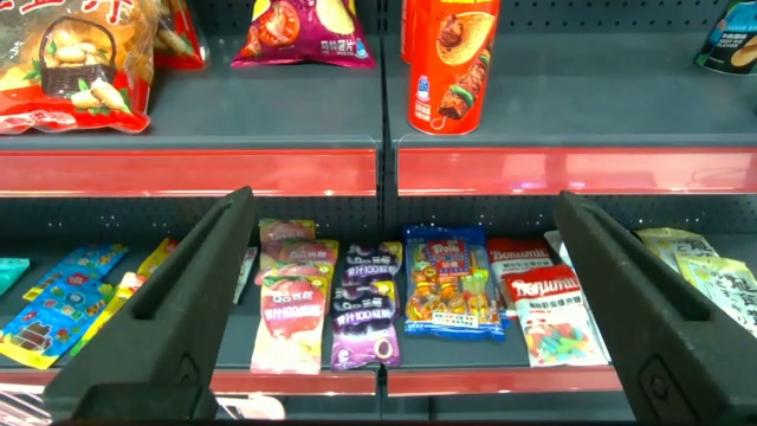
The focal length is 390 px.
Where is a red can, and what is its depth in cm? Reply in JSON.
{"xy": [451, 60], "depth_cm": 29.2}
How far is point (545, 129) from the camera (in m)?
0.336
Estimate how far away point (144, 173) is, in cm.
33.3
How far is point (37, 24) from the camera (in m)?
0.350
